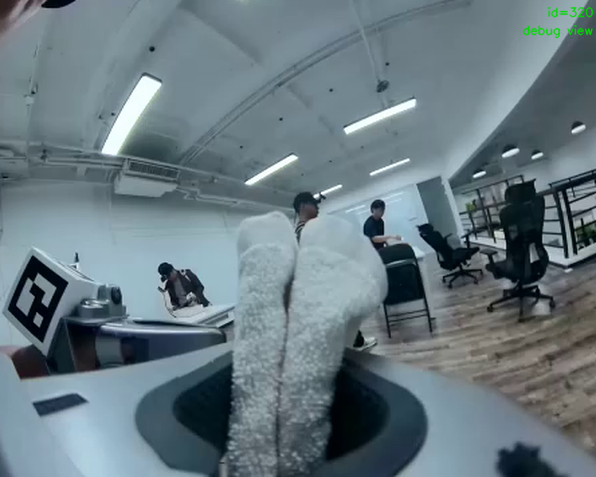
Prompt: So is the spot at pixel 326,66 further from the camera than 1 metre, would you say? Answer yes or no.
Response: yes

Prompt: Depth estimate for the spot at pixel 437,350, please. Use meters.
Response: 1.43 metres

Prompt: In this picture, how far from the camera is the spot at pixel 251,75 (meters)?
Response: 2.20 metres

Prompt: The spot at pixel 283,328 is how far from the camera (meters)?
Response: 0.07 metres

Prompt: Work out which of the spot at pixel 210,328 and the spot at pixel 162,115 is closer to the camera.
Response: the spot at pixel 210,328

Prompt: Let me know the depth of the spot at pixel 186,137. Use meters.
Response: 2.91 metres

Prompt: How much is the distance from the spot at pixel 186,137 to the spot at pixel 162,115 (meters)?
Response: 0.62 metres

